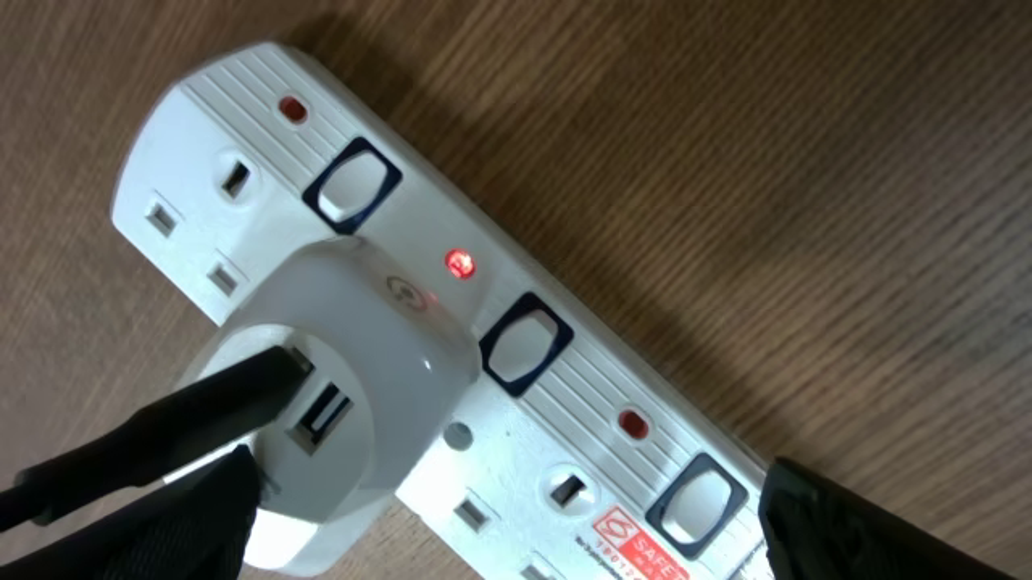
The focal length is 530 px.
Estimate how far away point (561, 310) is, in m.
0.120
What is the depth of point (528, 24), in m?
0.127
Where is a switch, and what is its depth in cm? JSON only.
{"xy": [521, 347], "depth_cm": 11.9}
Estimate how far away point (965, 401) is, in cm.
12.1
